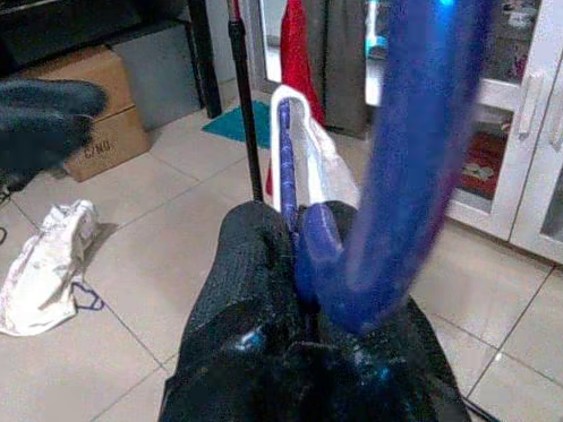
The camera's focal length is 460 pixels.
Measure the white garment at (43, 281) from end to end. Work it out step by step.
True span: about 40.0 cm
Edges: (29, 335), (63, 206)
Span in pixels = sqrt((63 - 29)^2 + (335 - 206)^2) = 133 px
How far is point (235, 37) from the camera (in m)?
0.816
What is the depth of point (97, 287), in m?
1.254
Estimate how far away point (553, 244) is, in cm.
104.3
